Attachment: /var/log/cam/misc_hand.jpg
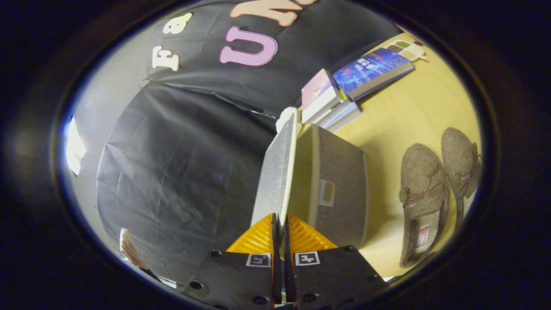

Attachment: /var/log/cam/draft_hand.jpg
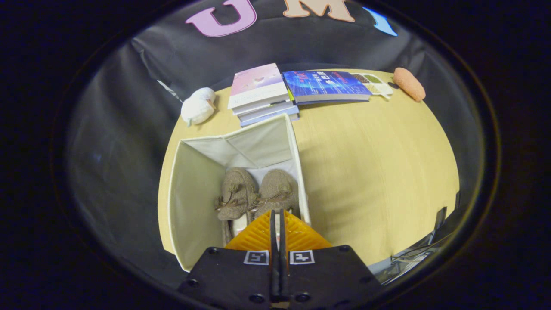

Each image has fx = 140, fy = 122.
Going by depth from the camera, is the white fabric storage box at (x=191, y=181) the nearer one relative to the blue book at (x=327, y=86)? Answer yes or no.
yes
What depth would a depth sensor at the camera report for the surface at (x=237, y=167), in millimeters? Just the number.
310
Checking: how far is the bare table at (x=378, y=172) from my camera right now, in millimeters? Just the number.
290
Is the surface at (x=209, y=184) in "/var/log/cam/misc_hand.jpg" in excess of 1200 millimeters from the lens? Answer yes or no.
no
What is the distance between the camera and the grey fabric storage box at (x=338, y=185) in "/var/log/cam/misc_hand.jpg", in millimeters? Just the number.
205
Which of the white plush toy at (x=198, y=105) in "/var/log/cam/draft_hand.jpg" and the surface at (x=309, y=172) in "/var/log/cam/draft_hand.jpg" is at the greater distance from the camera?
white plush toy at (x=198, y=105) in "/var/log/cam/draft_hand.jpg"
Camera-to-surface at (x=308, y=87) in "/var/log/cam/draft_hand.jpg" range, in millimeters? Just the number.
351
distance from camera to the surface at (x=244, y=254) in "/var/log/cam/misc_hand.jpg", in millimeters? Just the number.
64
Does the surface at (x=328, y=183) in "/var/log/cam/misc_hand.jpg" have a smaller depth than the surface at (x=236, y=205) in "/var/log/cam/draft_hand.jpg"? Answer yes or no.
yes
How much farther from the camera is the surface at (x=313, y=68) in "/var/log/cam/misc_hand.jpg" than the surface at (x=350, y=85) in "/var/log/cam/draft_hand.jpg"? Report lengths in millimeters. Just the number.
219
